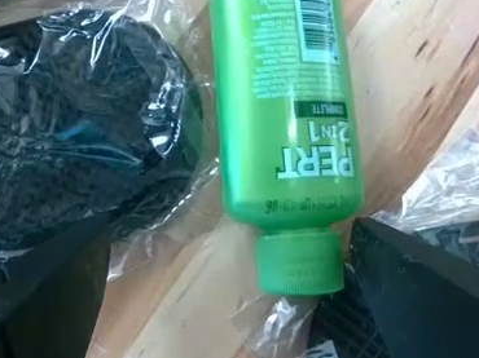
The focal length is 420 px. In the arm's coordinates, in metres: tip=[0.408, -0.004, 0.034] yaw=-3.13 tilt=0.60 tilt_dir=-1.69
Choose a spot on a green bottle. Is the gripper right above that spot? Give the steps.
Green bottle: pixel (294, 184)
Spot straight below the gripper: (221, 245)
Gap right in the picture ≈ 0.014 m
Gap up in the picture ≈ 0.013 m
Picture right, in the arm's axes = (cos(yaw), sin(yaw)) = (cos(-3.13), sin(-3.13)) = (-1.000, -0.012)
Picture up, in the arm's axes = (-sin(yaw), cos(yaw)) = (0.012, -1.000)
Move = gap right * picture right + gap up * picture up = 0.014 * (-1.000, -0.012) + 0.013 * (0.012, -1.000) = (-0.014, -0.013) m
Target = tip + move = (0.408, -0.004) + (-0.014, -0.013) = (0.394, -0.017) m
Distance to move = sqrt((-0.014)^2 + (-0.013)^2) = 0.019 m
Lined up (within 0.02 m)? 0.019 < 0.02, so yes
